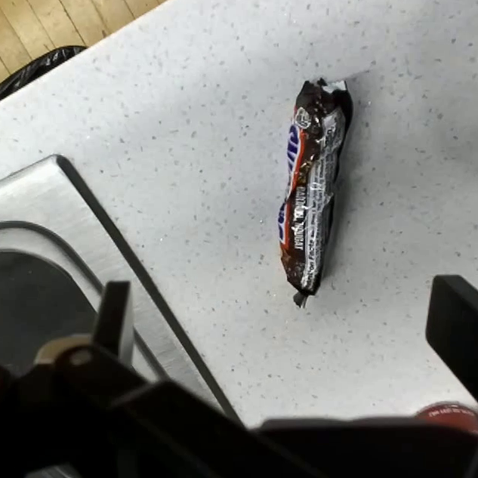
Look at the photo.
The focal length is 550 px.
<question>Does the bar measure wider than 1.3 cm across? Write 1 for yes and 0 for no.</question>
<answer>1</answer>
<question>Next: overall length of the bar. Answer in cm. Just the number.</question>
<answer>12</answer>
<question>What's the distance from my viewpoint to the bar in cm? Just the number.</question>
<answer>32</answer>
